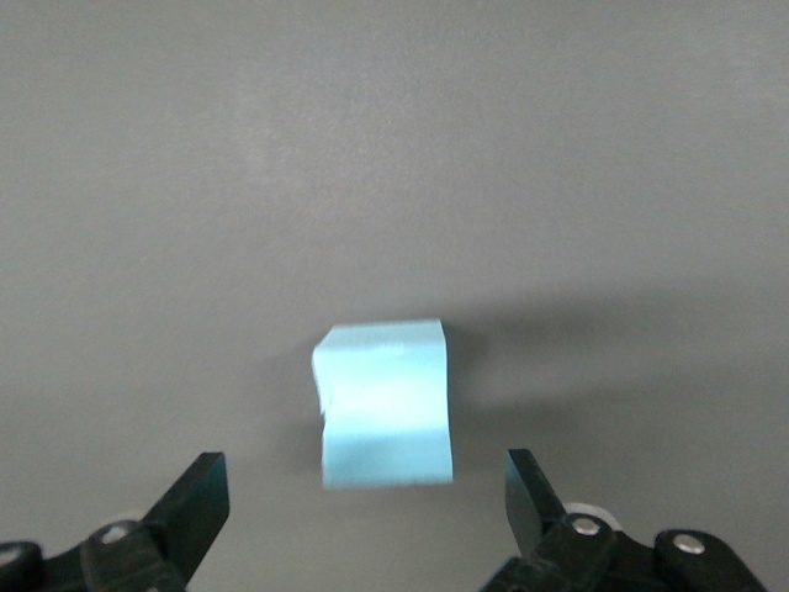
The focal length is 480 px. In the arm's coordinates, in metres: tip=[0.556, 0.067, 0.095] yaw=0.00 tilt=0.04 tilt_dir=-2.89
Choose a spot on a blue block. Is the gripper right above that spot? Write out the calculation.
Blue block: pixel (385, 405)
Going straight down, the gripper lands at: (378, 433)
Gap right in the picture ≈ 0.003 m
Gap up in the picture ≈ 0.013 m
Picture right, in the arm's axes = (cos(yaw), sin(yaw)) = (cos(0.00), sin(0.00)) = (1.000, 0.000)
Picture up, in the arm's axes = (-sin(yaw), cos(yaw)) = (0.000, 1.000)
Move = gap right * picture right + gap up * picture up = 0.003 * (1.000, 0.000) + 0.013 * (0.000, 1.000) = (0.003, 0.013) m
New position = tip + move = (0.556, 0.067) + (0.003, 0.013) = (0.559, 0.080) m
Length of the move = sqrt(0.003^2 + 0.013^2) = 0.013 m
Lined up (within 0.02 m)? 0.013 < 0.02, so yes
